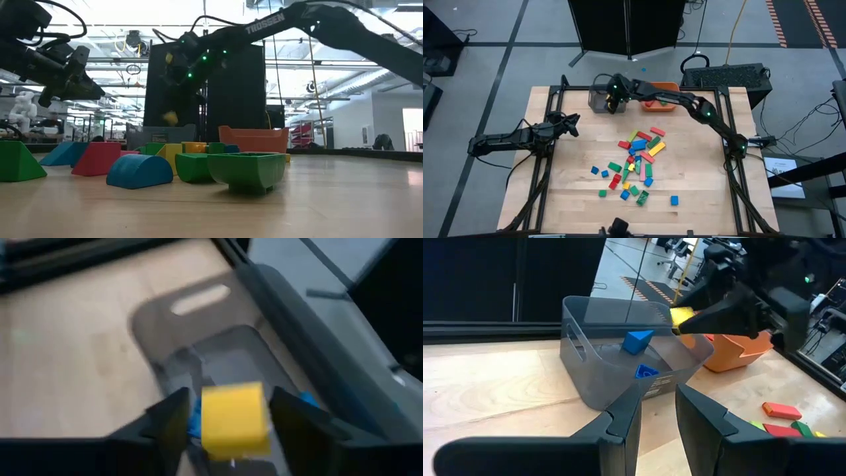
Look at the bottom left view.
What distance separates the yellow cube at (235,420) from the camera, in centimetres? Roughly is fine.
~10 centimeters.

